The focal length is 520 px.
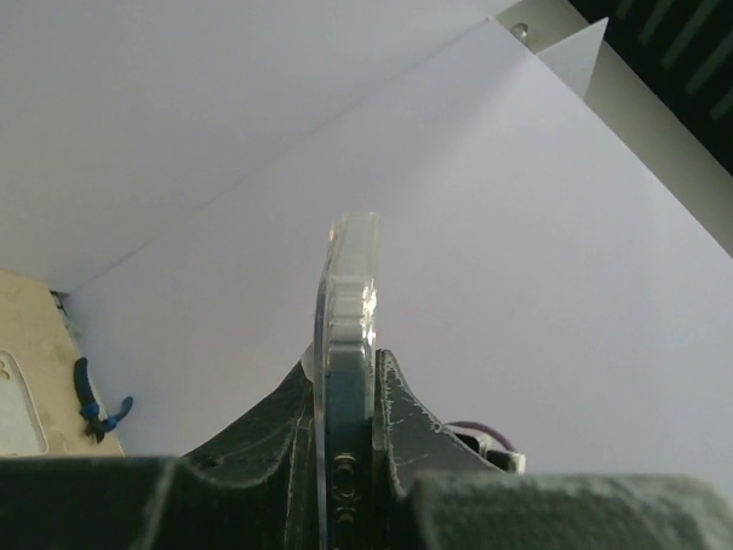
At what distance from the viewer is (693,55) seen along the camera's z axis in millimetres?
2126

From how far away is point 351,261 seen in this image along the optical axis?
0.111 meters

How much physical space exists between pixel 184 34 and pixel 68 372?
1.683ft

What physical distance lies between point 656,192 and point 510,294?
28.9 cm

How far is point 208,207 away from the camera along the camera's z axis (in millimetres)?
943

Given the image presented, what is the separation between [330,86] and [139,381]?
58.5 cm

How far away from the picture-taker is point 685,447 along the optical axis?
2.359ft

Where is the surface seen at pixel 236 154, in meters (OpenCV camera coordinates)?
(-0.217, -0.202, 0.877)

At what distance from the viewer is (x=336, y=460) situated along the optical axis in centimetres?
9.3

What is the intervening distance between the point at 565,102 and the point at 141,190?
0.716 m

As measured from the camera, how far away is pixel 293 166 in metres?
0.936

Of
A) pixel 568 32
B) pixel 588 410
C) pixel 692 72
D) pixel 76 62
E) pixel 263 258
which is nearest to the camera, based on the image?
pixel 76 62

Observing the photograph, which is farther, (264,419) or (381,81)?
(381,81)

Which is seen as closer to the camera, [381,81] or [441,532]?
[441,532]

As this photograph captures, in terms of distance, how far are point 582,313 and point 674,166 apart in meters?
2.030

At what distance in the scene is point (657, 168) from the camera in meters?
2.394

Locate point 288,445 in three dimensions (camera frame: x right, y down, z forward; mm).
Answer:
(-12, 26, 81)

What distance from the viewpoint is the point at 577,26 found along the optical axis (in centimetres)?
259.0

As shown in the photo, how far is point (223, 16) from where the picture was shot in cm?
64.1

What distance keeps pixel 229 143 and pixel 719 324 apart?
80.1 cm

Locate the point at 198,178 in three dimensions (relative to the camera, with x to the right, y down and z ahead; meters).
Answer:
(-0.280, -0.160, 0.873)

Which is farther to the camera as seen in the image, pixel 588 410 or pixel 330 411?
pixel 588 410

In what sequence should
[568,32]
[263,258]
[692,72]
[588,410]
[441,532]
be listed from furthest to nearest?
[568,32] > [692,72] > [263,258] > [588,410] > [441,532]
